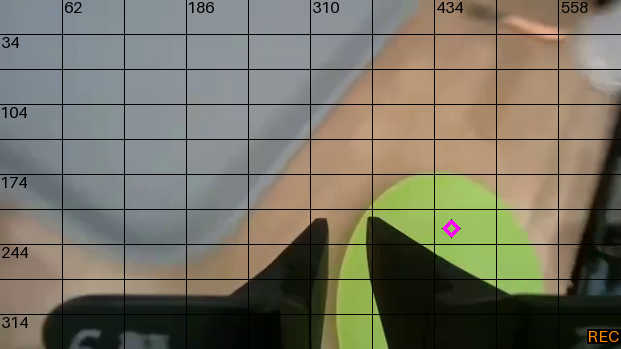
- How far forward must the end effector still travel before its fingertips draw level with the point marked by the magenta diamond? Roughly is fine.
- Approximately 19 centimetres.
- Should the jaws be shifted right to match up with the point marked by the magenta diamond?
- yes
